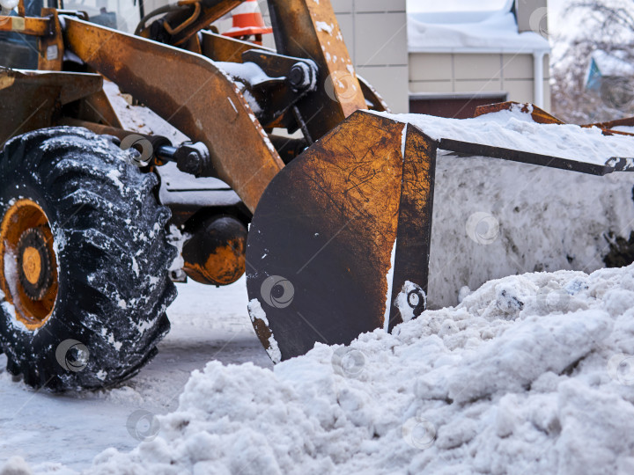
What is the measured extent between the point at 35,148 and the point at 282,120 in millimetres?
1189

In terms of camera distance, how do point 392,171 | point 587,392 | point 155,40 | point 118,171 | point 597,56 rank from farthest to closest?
point 597,56 → point 155,40 → point 118,171 → point 392,171 → point 587,392

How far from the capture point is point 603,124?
167 inches

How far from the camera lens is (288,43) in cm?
353

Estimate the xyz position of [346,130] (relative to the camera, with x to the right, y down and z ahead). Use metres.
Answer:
(0.11, -0.38, 2.59)

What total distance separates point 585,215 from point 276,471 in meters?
2.26

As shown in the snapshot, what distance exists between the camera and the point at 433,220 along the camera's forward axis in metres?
2.77

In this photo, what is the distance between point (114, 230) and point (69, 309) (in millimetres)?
364

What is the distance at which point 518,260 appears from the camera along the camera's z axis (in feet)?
10.3

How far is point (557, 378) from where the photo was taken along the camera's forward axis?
5.44 feet

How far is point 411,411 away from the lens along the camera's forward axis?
1.80m

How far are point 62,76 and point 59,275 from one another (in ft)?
4.29

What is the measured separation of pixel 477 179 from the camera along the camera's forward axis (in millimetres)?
2866

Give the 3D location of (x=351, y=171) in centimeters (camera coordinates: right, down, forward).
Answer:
(12, -23, 258)

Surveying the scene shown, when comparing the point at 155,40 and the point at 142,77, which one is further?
the point at 155,40

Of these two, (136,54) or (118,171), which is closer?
(118,171)

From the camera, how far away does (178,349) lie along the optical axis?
4325 millimetres

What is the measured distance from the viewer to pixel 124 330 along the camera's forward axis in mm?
2902

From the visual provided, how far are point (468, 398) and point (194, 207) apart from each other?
2.37 metres

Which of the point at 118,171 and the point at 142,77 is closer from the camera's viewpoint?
the point at 118,171

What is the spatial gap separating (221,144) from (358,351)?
1.31 meters

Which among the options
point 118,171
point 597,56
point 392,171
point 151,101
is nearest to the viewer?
point 392,171

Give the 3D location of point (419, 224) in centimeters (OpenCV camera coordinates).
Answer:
(34, -4, 243)
